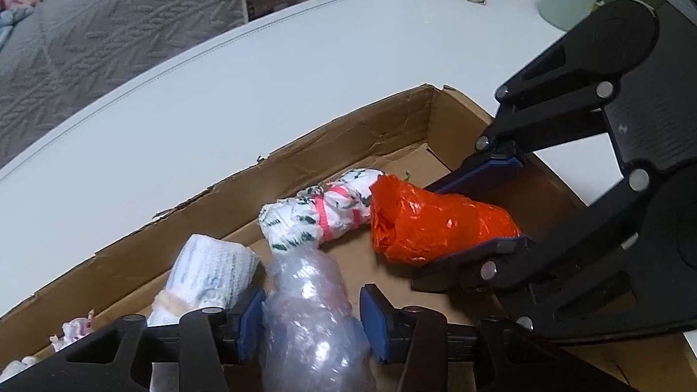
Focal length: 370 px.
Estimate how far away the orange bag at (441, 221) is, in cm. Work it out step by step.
Physical size ~ 3.0 cm
Opposite edges: (430, 261), (450, 193)
Apparent size = sqrt((450 - 430)**2 + (261 - 193)**2) = 71 px
Depth = focal length * physical size / apparent size = 370 * 3.0 / 71 = 15.6 cm
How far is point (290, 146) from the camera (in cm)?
17.1
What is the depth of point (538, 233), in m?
0.158
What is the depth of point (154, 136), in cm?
24.8
